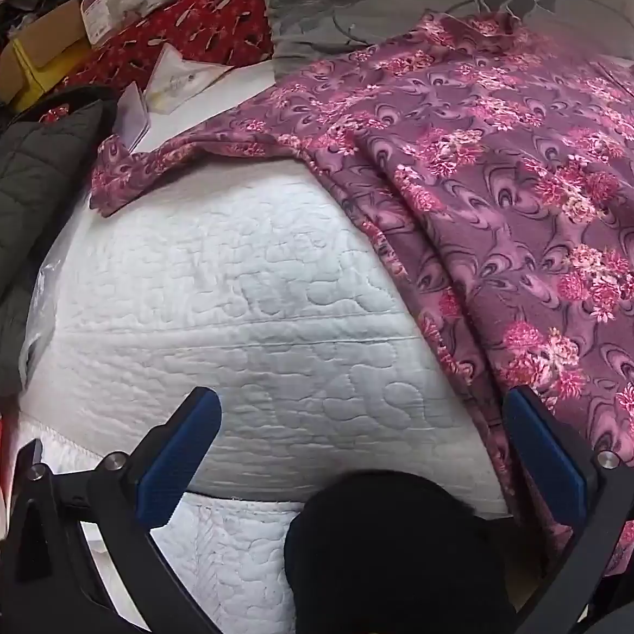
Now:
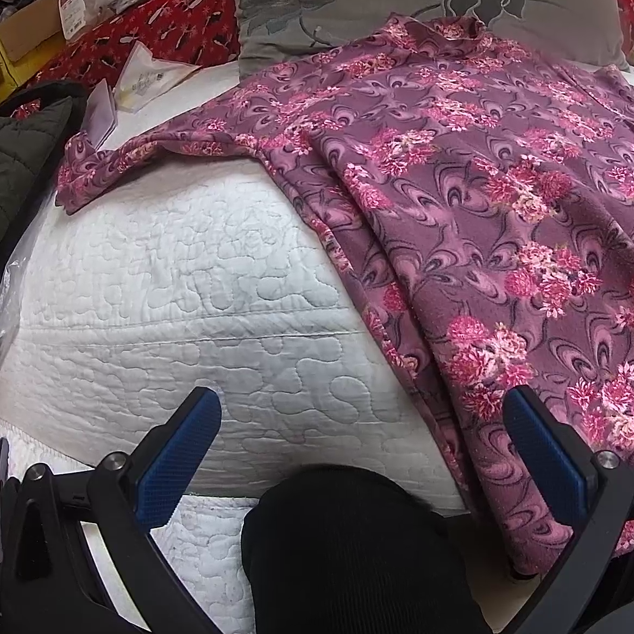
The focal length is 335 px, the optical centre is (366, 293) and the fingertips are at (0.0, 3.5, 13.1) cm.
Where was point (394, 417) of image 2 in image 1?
[446, 423]
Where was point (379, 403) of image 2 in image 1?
[432, 409]
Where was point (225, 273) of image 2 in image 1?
[274, 277]
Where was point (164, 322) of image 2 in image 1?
[209, 327]
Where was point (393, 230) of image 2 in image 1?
[448, 234]
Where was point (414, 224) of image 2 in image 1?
[468, 227]
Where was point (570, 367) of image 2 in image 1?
[619, 372]
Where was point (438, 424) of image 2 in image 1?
[490, 430]
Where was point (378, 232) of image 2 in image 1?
[432, 235]
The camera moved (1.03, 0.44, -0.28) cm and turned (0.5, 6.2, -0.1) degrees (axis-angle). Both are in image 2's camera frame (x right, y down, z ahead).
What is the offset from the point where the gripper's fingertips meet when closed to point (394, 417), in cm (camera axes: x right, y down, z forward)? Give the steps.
Match in image 1: (446, 423)
Lens distortion: too large to triangulate
Depth ≈ 17.8 cm
Right of the camera ≈ 1.6 cm
Down from the camera ≈ 7.0 cm
Offset = (right, down, depth) - fingertips = (1.6, 7.0, 17.8) - (0.0, 3.5, 13.1) = (1.6, 3.5, 4.7) cm
Between the fingers? no
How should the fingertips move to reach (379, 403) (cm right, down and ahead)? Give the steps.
Match in image 1: (432, 409)
Lens distortion: too large to triangulate
Depth ≈ 17.8 cm
Right of the camera ≈ 0.7 cm
Down from the camera ≈ 6.1 cm
Offset = (right, down, depth) - fingertips = (0.7, 6.1, 17.8) - (0.0, 3.5, 13.1) = (0.7, 2.6, 4.7) cm
Between the fingers? no
